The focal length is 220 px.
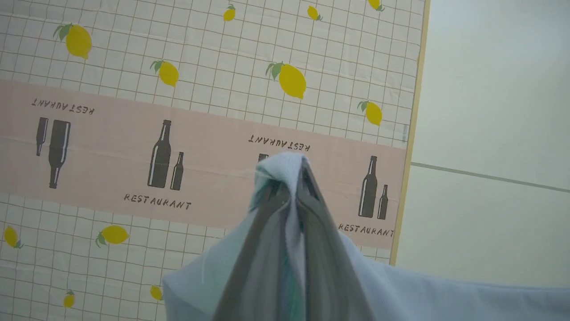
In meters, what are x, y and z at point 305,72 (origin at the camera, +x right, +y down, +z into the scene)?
(0.057, -0.227, 0.606)

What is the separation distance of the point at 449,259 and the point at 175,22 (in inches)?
47.37

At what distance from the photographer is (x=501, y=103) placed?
84.7cm

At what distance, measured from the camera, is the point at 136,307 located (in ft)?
1.815

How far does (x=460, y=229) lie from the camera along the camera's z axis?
2.636 ft

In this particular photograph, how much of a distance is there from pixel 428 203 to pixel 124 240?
984mm

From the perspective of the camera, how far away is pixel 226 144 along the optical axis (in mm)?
579

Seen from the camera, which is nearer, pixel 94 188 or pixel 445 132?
pixel 94 188

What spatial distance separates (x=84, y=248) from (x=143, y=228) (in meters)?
0.165

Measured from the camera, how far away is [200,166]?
22.52 inches

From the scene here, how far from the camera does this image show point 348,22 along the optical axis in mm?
624

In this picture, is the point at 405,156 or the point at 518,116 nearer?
the point at 405,156

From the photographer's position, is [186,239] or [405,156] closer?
[186,239]

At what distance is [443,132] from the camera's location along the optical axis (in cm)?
81.9

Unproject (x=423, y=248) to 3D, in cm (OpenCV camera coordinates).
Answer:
(51.0, 35.0, 78.4)

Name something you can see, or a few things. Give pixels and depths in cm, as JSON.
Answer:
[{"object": "checked cloth", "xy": [222, 97], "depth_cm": 57.9}]

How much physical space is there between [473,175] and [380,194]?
19.68 inches

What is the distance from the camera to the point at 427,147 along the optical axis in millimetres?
812
